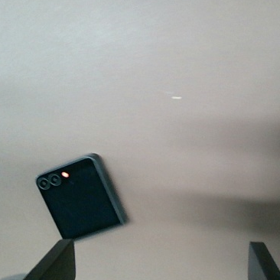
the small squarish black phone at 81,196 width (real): 3 inches
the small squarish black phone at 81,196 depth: 12 inches
